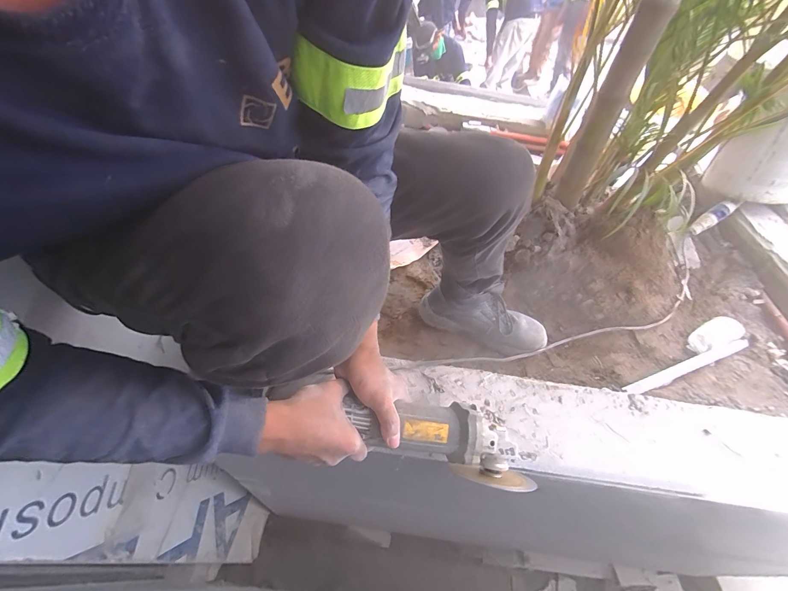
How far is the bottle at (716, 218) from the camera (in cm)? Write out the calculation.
Edge pixels: (689, 233), (734, 202)
Real size ≈ 18.2 cm
Apparent size = √((734 − 689)² + (233 − 202)²) = 55 px
Focal length ≈ 330 px
Distance = focal length × real size / apparent size = 330 × 18.2 / 55 = 109.2 cm
